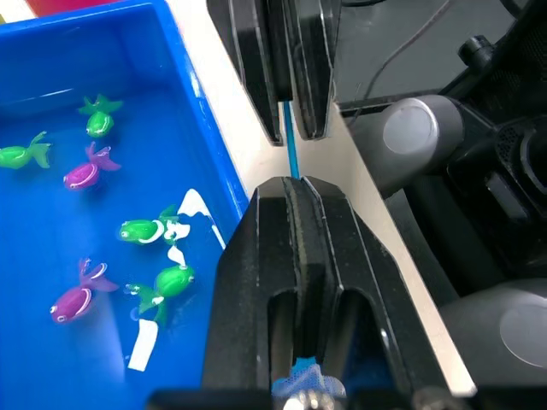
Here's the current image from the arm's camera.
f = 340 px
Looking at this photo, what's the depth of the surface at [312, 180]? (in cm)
The surface at [312, 180] sits about 8.1 cm away.
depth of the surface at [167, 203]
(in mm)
235 mm.
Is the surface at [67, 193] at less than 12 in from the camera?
yep
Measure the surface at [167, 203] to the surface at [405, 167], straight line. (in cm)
About 31.3 cm, straight-line.
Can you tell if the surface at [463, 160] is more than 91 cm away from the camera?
nope
